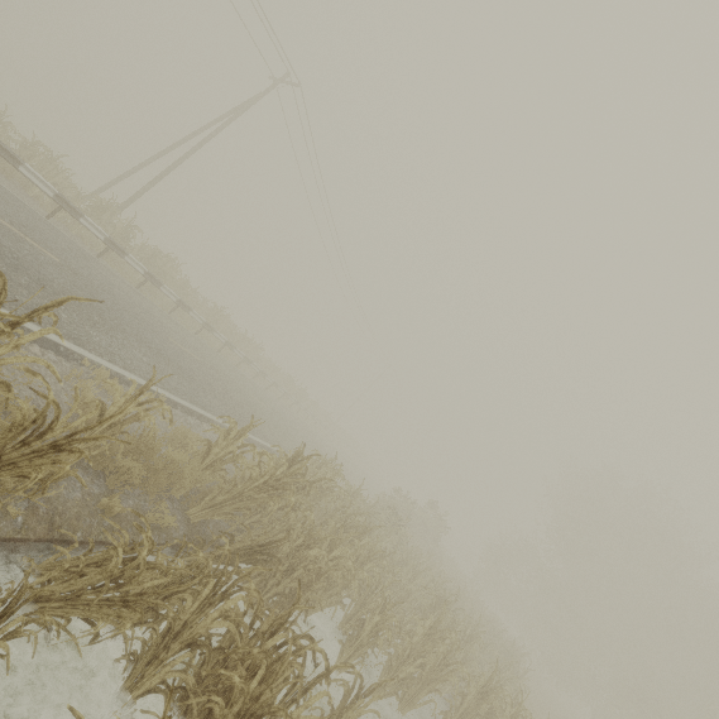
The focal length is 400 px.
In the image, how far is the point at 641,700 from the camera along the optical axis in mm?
23092

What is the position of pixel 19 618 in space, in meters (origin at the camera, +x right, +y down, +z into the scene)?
(-2.33, 1.77, 2.70)

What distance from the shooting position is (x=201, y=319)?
18.1 metres

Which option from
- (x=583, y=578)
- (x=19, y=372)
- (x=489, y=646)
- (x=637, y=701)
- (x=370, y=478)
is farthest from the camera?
(x=370, y=478)

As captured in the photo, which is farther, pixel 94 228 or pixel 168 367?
pixel 94 228

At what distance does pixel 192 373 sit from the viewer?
39.4 feet

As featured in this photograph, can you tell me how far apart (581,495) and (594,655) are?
33.7 ft

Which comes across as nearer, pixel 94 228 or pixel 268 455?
pixel 268 455

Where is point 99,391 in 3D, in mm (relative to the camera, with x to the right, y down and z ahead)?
(-4314, 520, 6504)

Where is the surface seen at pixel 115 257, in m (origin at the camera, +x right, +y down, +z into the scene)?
(-9.69, -4.05, 15.47)

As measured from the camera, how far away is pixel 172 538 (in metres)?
5.72

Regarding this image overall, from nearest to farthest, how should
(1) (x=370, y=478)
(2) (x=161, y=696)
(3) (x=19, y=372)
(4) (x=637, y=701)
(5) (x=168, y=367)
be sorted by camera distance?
(2) (x=161, y=696) → (3) (x=19, y=372) → (5) (x=168, y=367) → (4) (x=637, y=701) → (1) (x=370, y=478)

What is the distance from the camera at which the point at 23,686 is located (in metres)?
3.39

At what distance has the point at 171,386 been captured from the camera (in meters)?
9.57

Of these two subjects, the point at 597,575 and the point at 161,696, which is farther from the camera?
the point at 597,575

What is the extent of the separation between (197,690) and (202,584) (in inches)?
33.2

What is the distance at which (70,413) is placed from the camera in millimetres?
3079
